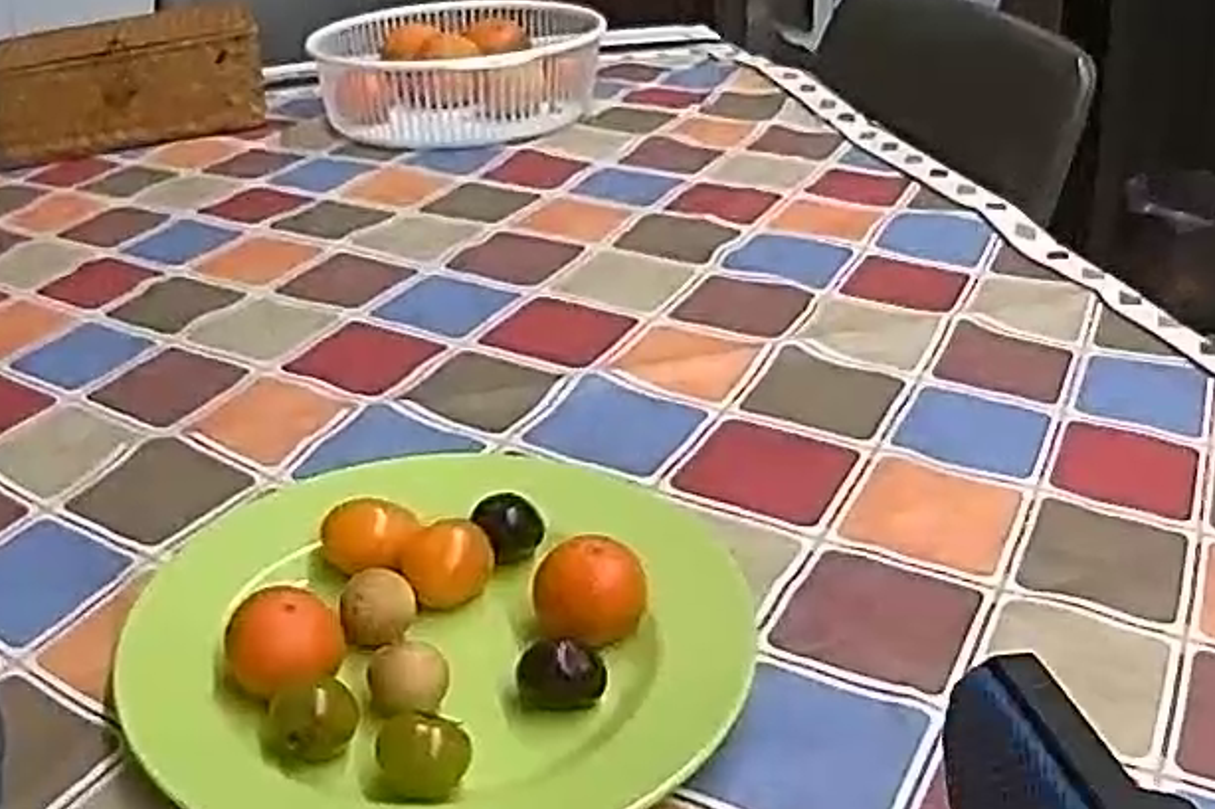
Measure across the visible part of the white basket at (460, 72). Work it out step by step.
Real size ≈ 23.6 cm
Edge pixels: (311, 73), (598, 73)
Size in the image = 598 - 311 = 287 px
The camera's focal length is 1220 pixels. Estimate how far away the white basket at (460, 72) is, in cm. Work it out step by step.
Distance = focal length · real size / size in the image = 1220 · 23.6 / 287 = 100.3 cm
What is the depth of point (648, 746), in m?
0.352
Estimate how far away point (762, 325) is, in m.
0.644
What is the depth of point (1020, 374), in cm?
57.0
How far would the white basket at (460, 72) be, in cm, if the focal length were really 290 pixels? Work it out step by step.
Distance = focal length · real size / size in the image = 290 · 23.6 / 287 = 23.8 cm
